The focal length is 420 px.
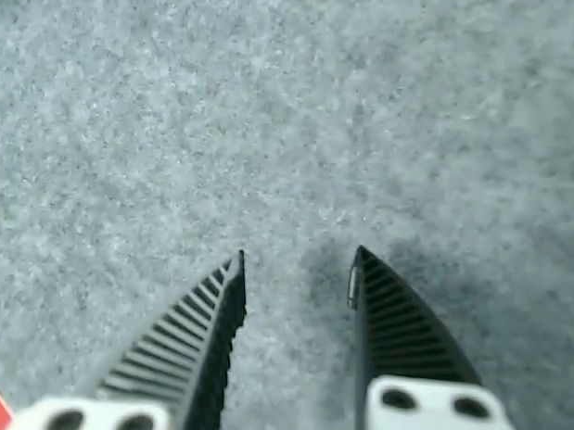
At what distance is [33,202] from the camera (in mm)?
169

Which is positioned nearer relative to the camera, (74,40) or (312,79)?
(312,79)

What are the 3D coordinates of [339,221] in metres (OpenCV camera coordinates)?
(0.018, 0.002, 0.142)

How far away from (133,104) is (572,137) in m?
0.151

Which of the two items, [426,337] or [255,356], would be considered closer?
[426,337]

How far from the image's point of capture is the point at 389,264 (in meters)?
0.137

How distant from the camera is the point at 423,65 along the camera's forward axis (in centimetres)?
14.1

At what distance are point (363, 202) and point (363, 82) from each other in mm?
41

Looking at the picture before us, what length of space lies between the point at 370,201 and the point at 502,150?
0.043 metres

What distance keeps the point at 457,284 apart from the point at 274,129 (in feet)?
0.256

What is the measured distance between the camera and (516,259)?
0.128 m

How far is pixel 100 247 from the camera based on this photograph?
0.528 feet

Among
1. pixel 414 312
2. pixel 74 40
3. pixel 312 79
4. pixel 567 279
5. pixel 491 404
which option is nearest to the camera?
pixel 491 404

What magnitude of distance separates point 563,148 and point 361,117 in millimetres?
61

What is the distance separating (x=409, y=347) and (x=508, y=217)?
0.209ft

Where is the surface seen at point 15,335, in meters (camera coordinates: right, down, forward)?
(-0.109, 0.048, 0.167)

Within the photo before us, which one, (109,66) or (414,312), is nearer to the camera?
(414,312)

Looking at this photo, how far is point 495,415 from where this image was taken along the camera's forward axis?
7.1 centimetres

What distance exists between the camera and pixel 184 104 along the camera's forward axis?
0.516 feet

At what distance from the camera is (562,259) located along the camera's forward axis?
4.94 inches

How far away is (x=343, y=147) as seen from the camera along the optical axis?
0.142 meters

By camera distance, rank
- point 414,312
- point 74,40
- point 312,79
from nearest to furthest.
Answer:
point 414,312 < point 312,79 < point 74,40

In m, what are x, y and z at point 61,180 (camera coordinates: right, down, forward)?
(-0.090, -0.014, 0.167)
